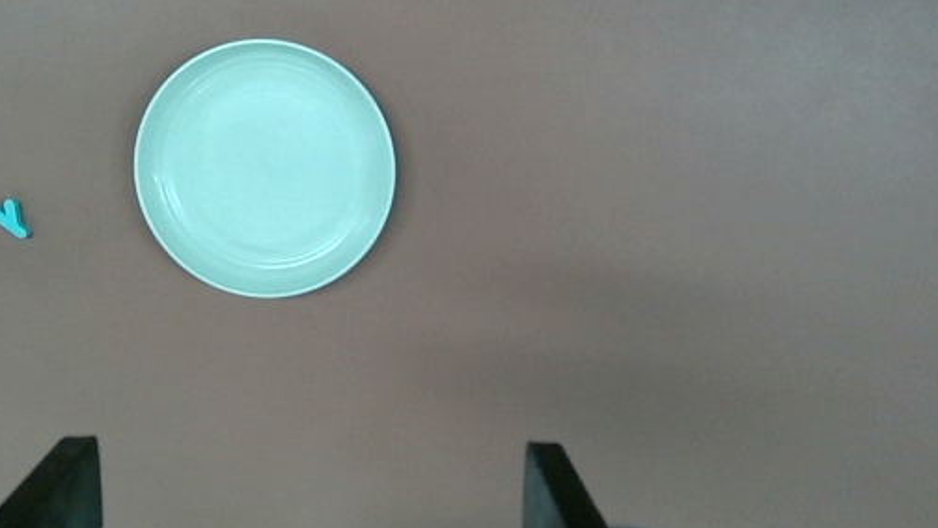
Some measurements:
[request] Is the pale mint-green plate at <263, 153> small enough across to fit a 30 cm opening?
[reply] yes
